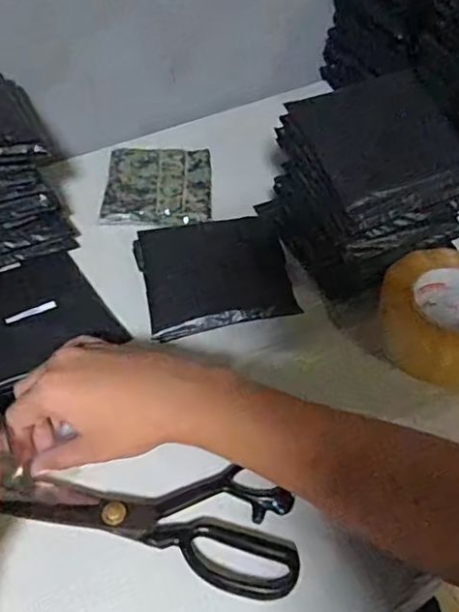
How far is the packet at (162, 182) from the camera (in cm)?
66.0
